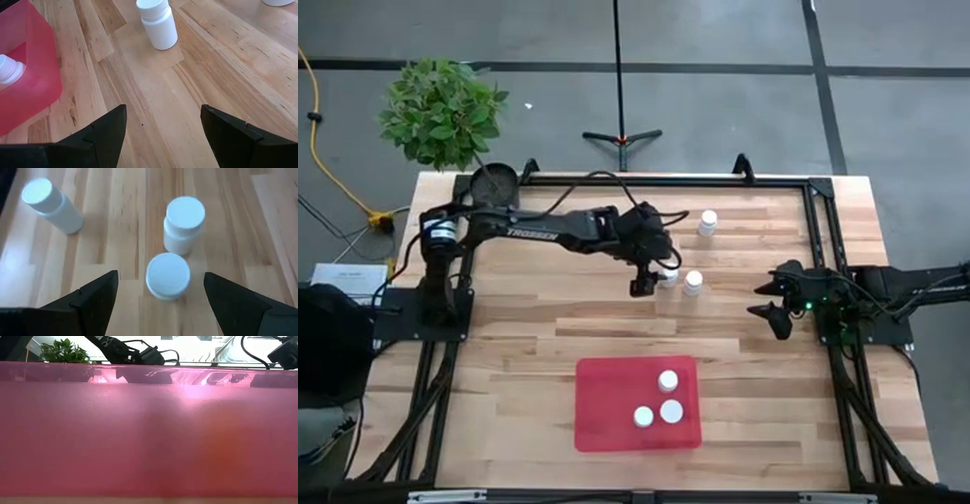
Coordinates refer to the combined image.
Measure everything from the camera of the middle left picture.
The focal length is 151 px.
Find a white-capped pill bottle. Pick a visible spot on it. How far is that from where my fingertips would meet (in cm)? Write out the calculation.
Where the fingertips would meet: pixel (164, 279), depth ≈ 11.0 cm
White-capped pill bottle: pixel (168, 276), depth ≈ 12.1 cm
Ahead = object depth - fingertip depth = 12.1 - 11.0 = 1.1 cm
Right of the fingertips ≈ 0.5 cm
Down from the fingertips ≈ -0.1 cm
Distance = √(ahead² + right² + down²) = √(1.1² + 0.5² + (-0.1)²) = 1.2 cm
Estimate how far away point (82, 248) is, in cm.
21.5
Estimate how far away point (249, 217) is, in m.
0.207
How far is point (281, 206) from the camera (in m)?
0.209
